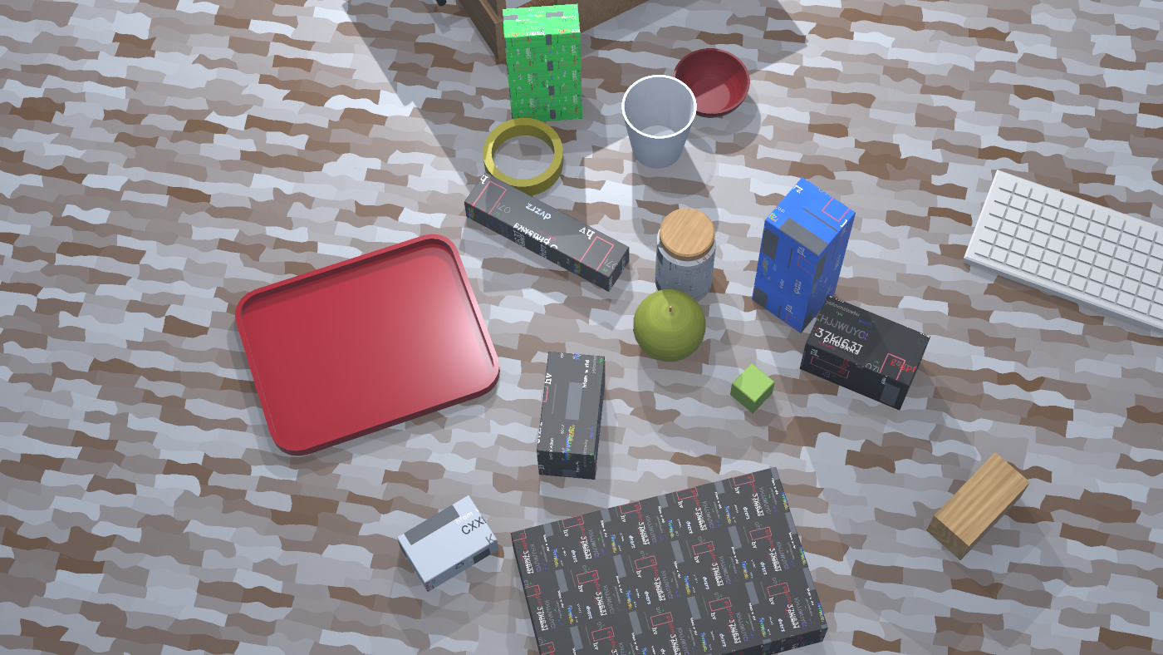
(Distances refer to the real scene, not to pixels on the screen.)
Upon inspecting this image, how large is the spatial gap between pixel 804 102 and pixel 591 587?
688mm

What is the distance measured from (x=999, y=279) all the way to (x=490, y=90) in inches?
26.02

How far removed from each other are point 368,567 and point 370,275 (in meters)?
0.357

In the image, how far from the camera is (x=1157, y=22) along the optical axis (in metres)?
2.195

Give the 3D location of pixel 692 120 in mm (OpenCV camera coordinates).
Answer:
(130, -242, 2037)

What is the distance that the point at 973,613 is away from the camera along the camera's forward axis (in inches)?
73.74

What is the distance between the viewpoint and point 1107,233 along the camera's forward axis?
2.048 m

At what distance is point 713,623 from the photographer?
181.6 cm

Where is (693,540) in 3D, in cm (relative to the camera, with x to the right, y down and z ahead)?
(11.9, 22.7, 185.5)

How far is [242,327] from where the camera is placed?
201.3 centimetres

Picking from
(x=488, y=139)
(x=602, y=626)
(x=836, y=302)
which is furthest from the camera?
(x=488, y=139)

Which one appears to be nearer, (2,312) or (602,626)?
(602,626)

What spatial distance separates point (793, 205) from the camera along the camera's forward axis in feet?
6.132

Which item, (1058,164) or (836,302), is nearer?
(836,302)

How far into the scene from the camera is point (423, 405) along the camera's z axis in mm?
1968

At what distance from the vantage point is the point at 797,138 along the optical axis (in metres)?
2.130

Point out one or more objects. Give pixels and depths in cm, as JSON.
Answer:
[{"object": "box", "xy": [864, 352], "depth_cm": 192.8}]

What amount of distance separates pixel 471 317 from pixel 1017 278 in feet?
2.094
